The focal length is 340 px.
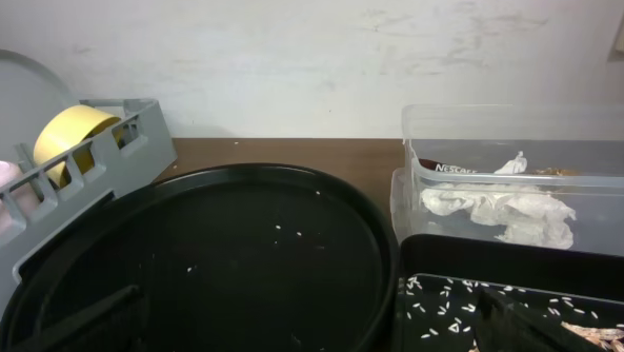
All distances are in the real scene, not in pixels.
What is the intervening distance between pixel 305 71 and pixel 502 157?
1.087 ft

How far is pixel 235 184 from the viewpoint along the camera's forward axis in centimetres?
48.9

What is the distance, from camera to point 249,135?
2.152 ft

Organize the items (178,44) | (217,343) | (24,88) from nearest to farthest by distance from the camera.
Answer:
(217,343), (24,88), (178,44)

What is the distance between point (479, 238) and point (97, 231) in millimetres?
422

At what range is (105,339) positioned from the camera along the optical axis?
7.6 centimetres

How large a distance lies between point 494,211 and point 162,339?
0.303 m

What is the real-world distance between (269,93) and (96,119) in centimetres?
27.8

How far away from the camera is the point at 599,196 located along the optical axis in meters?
0.271

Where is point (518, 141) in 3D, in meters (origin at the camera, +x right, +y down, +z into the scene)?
(0.297, -0.049, 0.492)

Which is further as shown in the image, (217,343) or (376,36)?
(376,36)

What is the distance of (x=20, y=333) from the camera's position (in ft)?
0.913

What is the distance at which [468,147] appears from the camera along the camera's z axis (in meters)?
0.453

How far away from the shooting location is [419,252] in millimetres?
315

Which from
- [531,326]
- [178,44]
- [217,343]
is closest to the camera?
[531,326]

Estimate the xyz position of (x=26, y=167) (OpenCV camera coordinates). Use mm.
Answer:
(-396, -12, 467)

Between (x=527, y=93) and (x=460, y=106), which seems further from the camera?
(x=527, y=93)

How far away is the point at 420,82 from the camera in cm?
56.4

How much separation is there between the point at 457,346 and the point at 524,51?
1.526ft

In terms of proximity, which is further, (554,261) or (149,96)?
(149,96)

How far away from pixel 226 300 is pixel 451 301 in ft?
0.651

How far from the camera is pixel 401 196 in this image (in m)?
0.435

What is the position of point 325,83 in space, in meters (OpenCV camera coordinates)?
(0.023, -0.158, 0.587)
